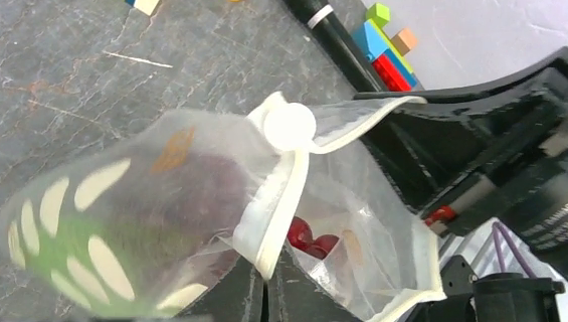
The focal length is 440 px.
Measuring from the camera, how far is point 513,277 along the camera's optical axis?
0.416 meters

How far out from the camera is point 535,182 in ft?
0.635

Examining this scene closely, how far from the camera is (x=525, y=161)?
0.202 m

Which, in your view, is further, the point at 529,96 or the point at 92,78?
the point at 92,78

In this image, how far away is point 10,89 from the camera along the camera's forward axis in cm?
37.4

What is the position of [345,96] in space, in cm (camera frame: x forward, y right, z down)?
(58.3, 8.1, -8.5)

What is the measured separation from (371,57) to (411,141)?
0.372m

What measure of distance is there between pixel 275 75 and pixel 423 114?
1.058 feet

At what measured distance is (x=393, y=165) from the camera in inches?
10.26

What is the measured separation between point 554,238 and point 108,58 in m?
0.402

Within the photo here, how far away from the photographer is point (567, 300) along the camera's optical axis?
1.283ft

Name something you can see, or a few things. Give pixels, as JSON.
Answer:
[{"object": "whitish zipper strip", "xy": [284, 198]}]

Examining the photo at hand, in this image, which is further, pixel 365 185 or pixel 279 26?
pixel 279 26

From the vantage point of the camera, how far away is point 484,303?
420 millimetres

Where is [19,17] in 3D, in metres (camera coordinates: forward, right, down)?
(0.402, -0.245, -0.132)

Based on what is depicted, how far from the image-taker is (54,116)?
1.262 ft

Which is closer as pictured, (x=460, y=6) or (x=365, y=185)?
(x=365, y=185)

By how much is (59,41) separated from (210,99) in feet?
0.505
